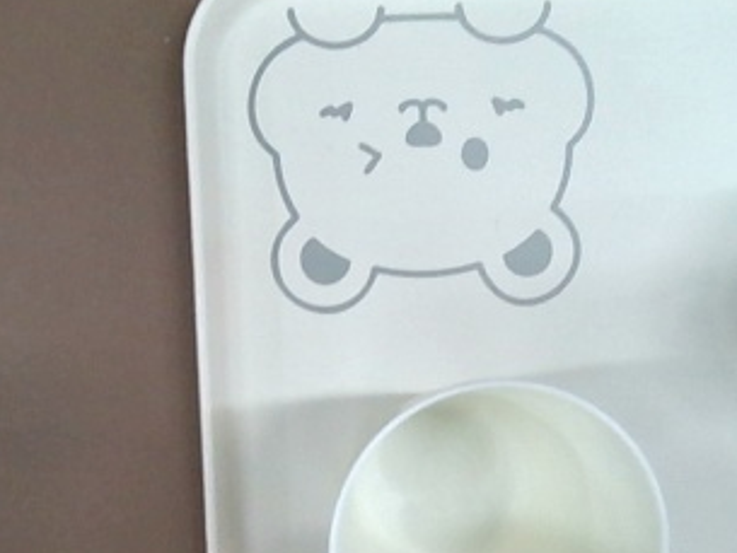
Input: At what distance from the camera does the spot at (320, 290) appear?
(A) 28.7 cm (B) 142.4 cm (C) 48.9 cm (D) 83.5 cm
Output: (A) 28.7 cm
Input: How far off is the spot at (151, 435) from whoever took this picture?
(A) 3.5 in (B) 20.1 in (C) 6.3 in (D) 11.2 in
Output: (D) 11.2 in
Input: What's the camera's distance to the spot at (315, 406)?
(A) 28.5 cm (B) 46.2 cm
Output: (A) 28.5 cm
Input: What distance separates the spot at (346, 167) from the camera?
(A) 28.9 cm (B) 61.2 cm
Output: (A) 28.9 cm
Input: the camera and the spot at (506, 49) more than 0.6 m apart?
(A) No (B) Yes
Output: (A) No
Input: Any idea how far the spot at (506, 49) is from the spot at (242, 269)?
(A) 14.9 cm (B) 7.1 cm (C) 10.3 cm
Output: (C) 10.3 cm
